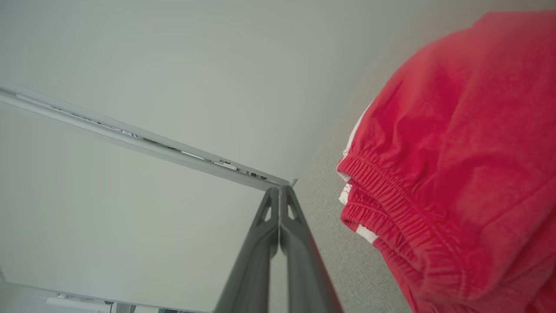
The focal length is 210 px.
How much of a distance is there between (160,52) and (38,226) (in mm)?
936

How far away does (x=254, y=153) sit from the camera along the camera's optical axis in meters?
0.737

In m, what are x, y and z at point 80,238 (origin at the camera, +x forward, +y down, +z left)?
(0.899, 0.283, 0.854)

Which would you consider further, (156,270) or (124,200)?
(156,270)

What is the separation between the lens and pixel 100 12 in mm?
520

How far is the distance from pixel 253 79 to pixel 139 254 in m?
0.911

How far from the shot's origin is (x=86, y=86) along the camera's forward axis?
61.0cm

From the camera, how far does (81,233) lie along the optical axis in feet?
2.903

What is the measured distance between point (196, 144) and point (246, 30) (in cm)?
36.9

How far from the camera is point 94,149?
709 mm

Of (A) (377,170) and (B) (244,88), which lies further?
(B) (244,88)

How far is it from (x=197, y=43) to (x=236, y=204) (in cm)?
54.7

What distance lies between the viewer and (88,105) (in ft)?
2.089

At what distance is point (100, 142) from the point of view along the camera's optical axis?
69.8cm

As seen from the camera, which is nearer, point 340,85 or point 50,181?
point 340,85

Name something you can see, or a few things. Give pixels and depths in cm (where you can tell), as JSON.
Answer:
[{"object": "gathered hem", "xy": [382, 195], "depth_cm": 12.9}, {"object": "garment", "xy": [456, 151]}]

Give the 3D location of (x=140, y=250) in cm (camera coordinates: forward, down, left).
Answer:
(94.2, 34.7, 61.0)

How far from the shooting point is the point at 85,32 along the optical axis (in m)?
0.540
